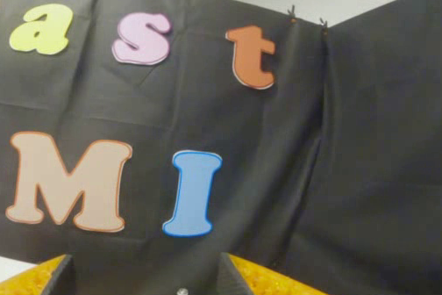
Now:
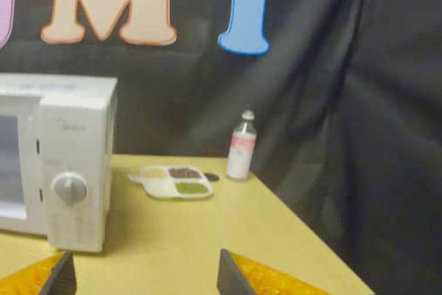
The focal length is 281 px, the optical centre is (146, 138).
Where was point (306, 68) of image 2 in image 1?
[250, 237]
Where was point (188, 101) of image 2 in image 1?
[134, 274]
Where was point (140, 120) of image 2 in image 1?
[94, 285]
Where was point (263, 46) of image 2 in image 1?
[206, 228]
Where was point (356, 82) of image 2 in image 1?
[301, 240]
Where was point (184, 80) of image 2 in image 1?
[131, 257]
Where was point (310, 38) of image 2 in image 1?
[255, 210]
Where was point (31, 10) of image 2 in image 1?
out of view
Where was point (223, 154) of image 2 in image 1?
out of view
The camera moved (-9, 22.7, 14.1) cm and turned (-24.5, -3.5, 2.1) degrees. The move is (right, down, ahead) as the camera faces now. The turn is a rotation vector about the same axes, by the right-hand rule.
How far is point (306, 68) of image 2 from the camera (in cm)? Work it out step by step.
In image 1: (250, 237)
Lens distortion: too large to triangulate
Depth by eye ≈ 74.3 cm
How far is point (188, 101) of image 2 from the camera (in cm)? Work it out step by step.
In image 1: (134, 274)
Lens distortion: too large to triangulate
Depth by eye ≈ 76.3 cm
